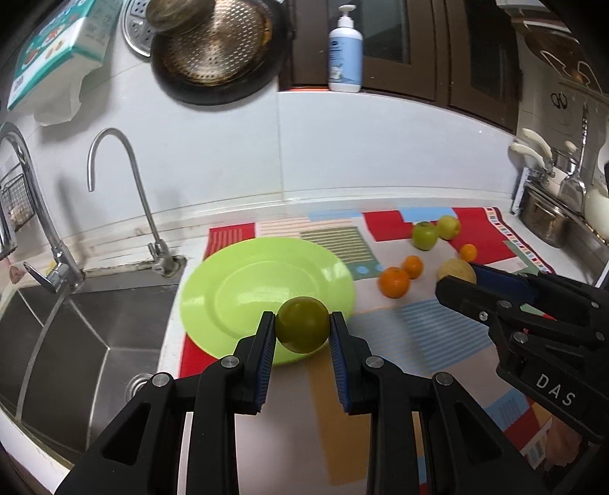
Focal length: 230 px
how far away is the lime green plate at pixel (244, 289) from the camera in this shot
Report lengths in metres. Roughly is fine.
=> 0.30 metres
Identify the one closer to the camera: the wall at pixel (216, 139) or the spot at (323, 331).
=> The spot at (323, 331)
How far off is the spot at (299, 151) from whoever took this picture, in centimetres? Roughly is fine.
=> 38 centimetres
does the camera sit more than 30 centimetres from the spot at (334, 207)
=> Yes
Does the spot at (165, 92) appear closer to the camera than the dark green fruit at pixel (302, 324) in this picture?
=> No
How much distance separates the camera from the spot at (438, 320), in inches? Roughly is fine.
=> 10 inches
